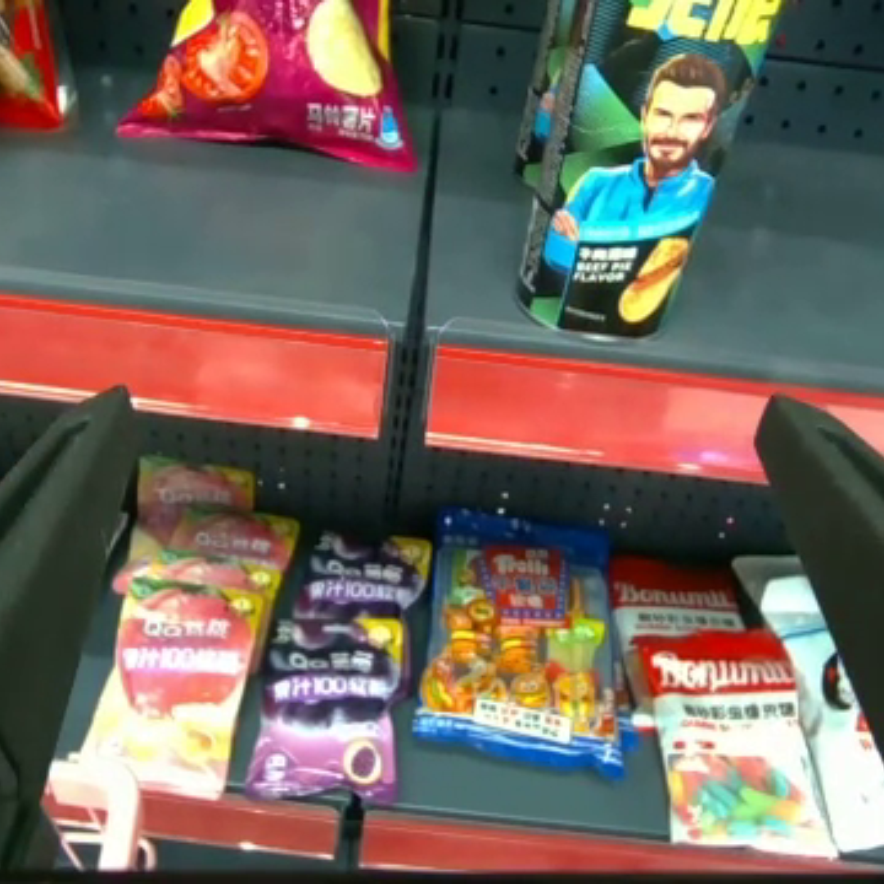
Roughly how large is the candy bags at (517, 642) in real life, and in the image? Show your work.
Actual size ≈ 15.7 cm
Edge pixels: (429, 631), (617, 655)
Size in the image = √((617 − 429)² + (655 − 631)²) = 190 px
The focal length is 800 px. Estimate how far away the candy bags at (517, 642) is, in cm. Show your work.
Depth = focal length × actual size / size in the image = 800 × 15.7 / 190 = 66.1 cm
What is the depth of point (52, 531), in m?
0.094
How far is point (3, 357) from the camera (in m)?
0.318
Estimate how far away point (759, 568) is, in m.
0.744
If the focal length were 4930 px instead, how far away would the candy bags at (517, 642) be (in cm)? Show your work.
Depth = focal length × actual size / size in the image = 4930 × 15.7 / 190 = 407.4 cm
